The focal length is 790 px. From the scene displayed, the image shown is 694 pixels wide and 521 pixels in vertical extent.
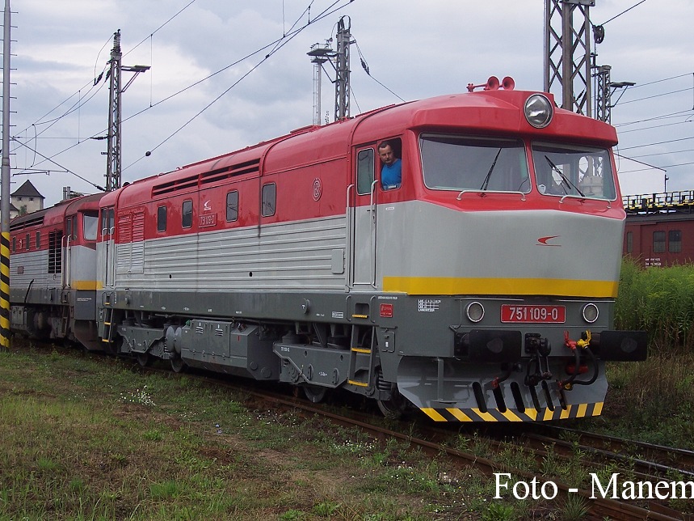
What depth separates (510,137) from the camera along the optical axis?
926cm

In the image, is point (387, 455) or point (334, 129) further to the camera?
point (334, 129)

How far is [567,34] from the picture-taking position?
14528 millimetres

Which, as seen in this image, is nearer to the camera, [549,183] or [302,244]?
[549,183]

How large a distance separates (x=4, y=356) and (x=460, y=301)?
1418 cm

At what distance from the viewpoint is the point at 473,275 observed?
8742 millimetres

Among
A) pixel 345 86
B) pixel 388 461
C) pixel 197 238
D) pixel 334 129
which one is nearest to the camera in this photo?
pixel 388 461

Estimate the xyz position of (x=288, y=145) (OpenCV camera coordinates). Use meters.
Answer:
(-0.87, -1.71, 11.74)

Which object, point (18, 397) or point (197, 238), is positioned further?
point (197, 238)

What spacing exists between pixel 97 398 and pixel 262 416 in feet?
10.0

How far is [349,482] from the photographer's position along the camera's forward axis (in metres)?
7.59

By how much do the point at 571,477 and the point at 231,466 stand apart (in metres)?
3.27

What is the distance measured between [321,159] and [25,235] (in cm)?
1673

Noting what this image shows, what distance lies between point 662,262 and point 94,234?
891 inches

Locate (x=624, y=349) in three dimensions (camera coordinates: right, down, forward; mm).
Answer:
(3186, 1014, 9121)

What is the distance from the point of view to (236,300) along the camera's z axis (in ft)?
41.5

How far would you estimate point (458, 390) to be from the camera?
8.94 meters

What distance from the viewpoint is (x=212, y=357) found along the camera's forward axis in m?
13.4

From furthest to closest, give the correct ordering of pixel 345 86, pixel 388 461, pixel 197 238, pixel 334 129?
pixel 345 86
pixel 197 238
pixel 334 129
pixel 388 461

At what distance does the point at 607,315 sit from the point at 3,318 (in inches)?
685

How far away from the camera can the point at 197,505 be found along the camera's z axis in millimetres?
6370

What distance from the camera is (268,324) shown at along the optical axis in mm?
12402

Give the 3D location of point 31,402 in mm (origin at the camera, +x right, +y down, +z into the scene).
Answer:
(-4463, 2003, 11148)
